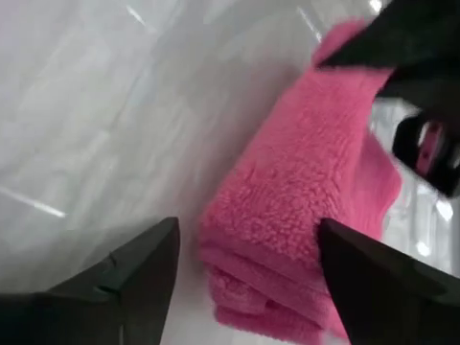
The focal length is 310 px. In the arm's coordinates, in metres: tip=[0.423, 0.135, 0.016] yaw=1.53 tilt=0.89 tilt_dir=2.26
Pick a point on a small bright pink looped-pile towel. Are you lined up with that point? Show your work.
Small bright pink looped-pile towel: at (312, 172)
Spot straight below the gripper: (250, 226)
Offset right in the picture ≈ 0.018 m
Offset up in the picture ≈ 0.020 m
Picture right, in the arm's axes = (cos(yaw), sin(yaw)) = (cos(1.53), sin(1.53)) = (0.041, 0.999)
Picture up, in the arm's axes = (-sin(yaw), cos(yaw)) = (-0.999, 0.041)
Move = offset right × picture right + offset up × picture up = 0.018 × (0.041, 0.999) + 0.020 × (-0.999, 0.041) = (-0.019, 0.019) m
Goal = tip + move = (0.423, 0.135) + (-0.019, 0.019) = (0.404, 0.154) m
Distance to move = √((-0.019)² + 0.019²) = 0.027 m
Lined up (within 0.02 m)? 0.027 ≥ 0.02, so no
